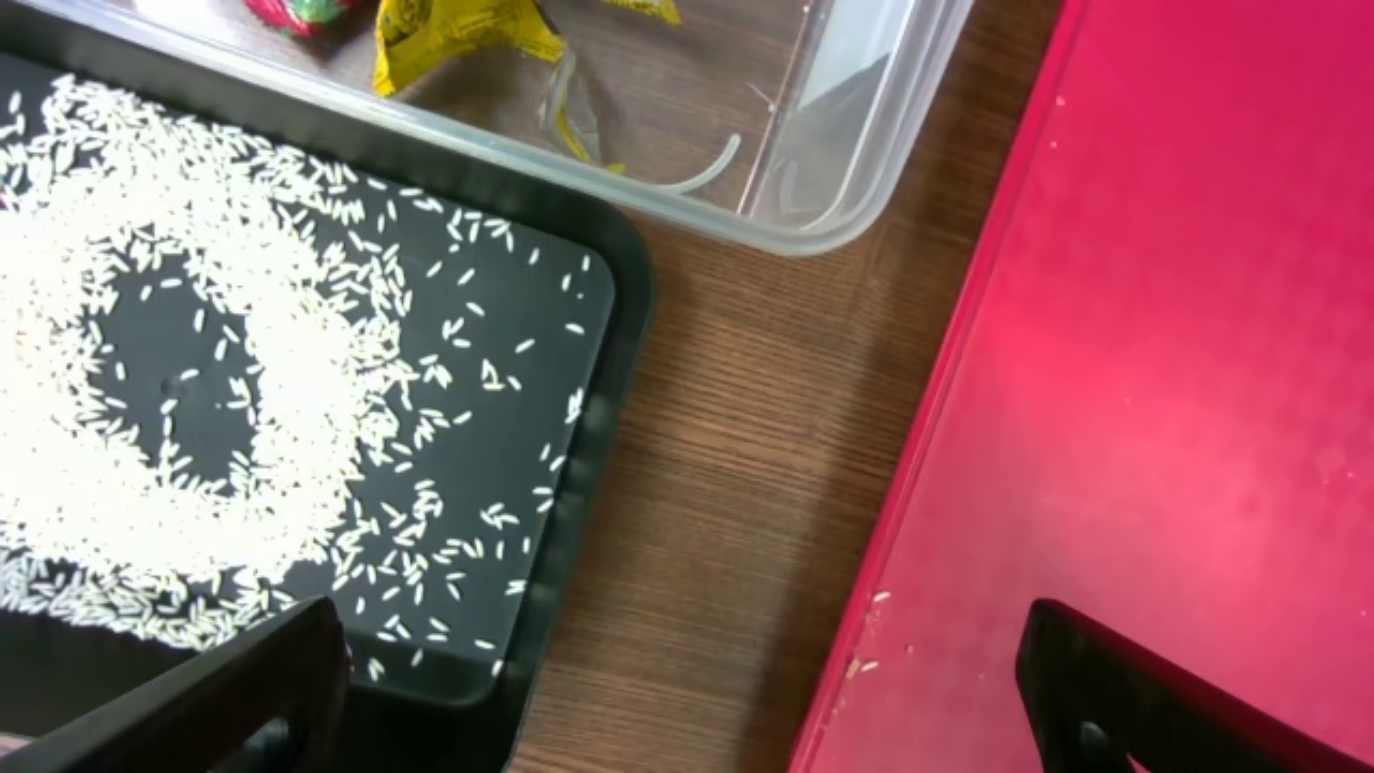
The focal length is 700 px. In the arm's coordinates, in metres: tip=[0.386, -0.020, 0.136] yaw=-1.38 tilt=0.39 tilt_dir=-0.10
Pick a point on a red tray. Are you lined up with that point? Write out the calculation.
Red tray: at (1132, 482)
Spot straight below the gripper: (636, 450)
Error right in the image ≈ 0.187 m
Error up in the image ≈ -0.015 m
Image right, in the arm's axes = (cos(yaw), sin(yaw)) = (cos(-1.38), sin(-1.38)) = (0.190, -0.982)
Image up, in the arm's axes = (-sin(yaw), cos(yaw)) = (0.982, 0.190)
Move = error right × image right + error up × image up = 0.187 × (0.190, -0.982) + (-0.015) × (0.982, 0.190) = (0.021, -0.186) m
New position = tip + move = (0.386, -0.020) + (0.021, -0.186) = (0.407, -0.206) m
Distance to move = √(0.021² + (-0.186)²) = 0.187 m
Lined up (within 0.02 m)? 0.187 ≥ 0.02, so no
